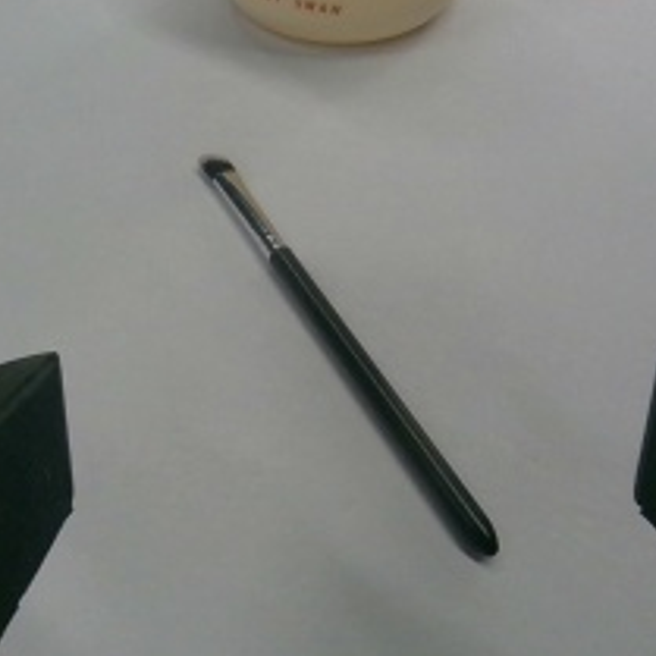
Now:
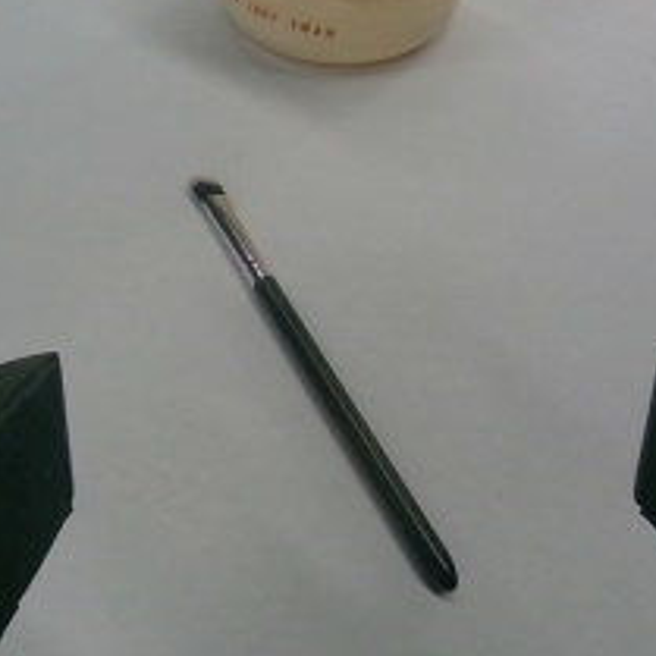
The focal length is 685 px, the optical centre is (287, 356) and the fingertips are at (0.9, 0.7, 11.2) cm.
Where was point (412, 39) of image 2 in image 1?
[418, 15]
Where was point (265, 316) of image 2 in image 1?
[283, 287]
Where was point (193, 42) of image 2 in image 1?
[197, 28]
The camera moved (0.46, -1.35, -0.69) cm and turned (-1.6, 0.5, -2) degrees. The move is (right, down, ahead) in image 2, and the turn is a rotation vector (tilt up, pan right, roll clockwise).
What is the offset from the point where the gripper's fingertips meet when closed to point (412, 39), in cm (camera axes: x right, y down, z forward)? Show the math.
In image 1: (418, 15)
Lens distortion: small
With the camera's turn undone = (418, 15) rotated by (1.6, -0.5, 2) degrees = (426, -4)
Disparity in y = -4 - 39 = -43 px
Pixels from centre = -4 - 356 = -360 px
Depth = (focal length * move down - pixels from centre * move ahead) / disparity = (685 * (-1.35) - (-360) * (-0.69)) / (-43) = (-924.75 - 248.4) / (-43) = -1173.15 / (-43) = 27.3 cm
Right of the camera = (x - centre x) * depth / focal length = (412 - 287) * 27.3 / 685 = 5.0 cm
Down from the camera = (y - centre y) * depth / focal length = (39 - 356) * 27.3 / 685 = -12.6 cm
From the fingertips = (right, down, depth) - fingertips = (5.0, -12.6, 27.3) - (0.9, 0.7, 11.2) = (4.1, -13.3, 16.1) cm
If I closed now, would that point be between the fingertips? no
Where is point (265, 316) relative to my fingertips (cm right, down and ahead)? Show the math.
In image 1: (283, 287)
Lens distortion: small
With the camera's turn undone = (283, 287) rotated by (1.6, -0.5, 2) degrees = (280, 267)
Disparity in y = 267 - 316 = -49 px
Pixels from centre = 267 - 356 = -89 px
Depth = (focal length * move down - pixels from centre * move ahead) / disparity = (685 * (-1.35) - (-89) * (-0.69)) / (-49) = (-924.75 - 61.41) / (-49) = -986.16 / (-49) = 20.1 cm
Right of the camera = (x - centre x) * depth / focal length = (265 - 287) * 20.1 / 685 = -0.6 cm
Down from the camera = (y - centre y) * depth / focal length = (316 - 356) * 20.1 / 685 = -1.2 cm
From the fingertips = (right, down, depth) - fingertips = (-0.6, -1.2, 20.1) - (0.9, 0.7, 11.2) = (-1.5, -1.9, 8.9) cm
If I closed now, would that point be between the fingertips? no
